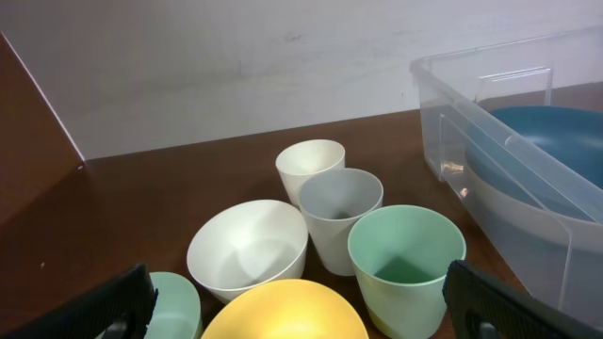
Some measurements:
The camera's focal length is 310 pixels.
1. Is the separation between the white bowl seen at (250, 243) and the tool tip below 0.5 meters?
Yes
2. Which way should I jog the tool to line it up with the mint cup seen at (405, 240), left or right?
Right
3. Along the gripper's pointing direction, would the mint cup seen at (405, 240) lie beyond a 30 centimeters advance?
No
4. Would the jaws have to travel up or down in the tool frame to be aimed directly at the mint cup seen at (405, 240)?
Down
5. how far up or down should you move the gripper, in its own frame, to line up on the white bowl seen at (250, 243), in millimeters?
Down: 161 millimeters
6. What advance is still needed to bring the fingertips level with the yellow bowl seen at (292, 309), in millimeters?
Around 100 millimeters
